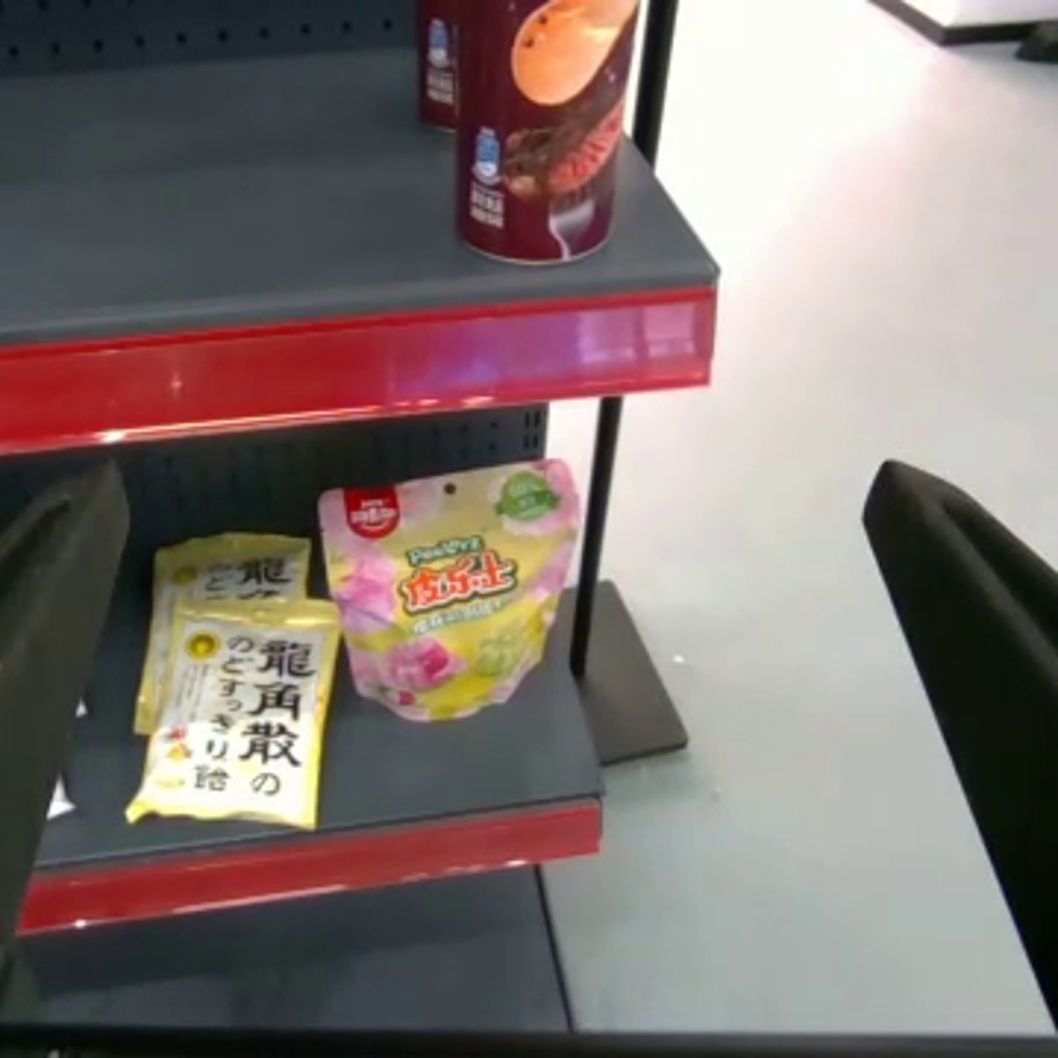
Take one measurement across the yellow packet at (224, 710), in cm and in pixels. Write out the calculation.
True span ≈ 12.1 cm
Edge pixels: (166, 703), (326, 724)
Span in the image = √((326 - 166)² + (724 - 703)²) = 161 px
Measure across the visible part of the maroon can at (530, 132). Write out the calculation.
True span ≈ 6.1 cm
Edge pixels: (459, 132), (621, 132)
Span in the image = 621 - 459 = 162 px
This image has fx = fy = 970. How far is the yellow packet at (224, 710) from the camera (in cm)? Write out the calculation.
Distance from the camera = focal length · true span / span in the image = 970 · 12.1 / 161 = 72.9 cm
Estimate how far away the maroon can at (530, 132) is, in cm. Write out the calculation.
Distance from the camera = focal length · true span / span in the image = 970 · 6.1 / 162 = 36.5 cm
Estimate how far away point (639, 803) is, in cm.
131.0
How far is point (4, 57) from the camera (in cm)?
56.9
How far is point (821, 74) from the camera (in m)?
2.704
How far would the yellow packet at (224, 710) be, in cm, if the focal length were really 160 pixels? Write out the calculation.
Distance from the camera = focal length · true span / span in the image = 160 · 12.1 / 161 = 12.0 cm
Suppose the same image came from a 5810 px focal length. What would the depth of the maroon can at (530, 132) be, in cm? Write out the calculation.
Distance from the camera = focal length · true span / span in the image = 5810 · 6.1 / 162 = 218.8 cm
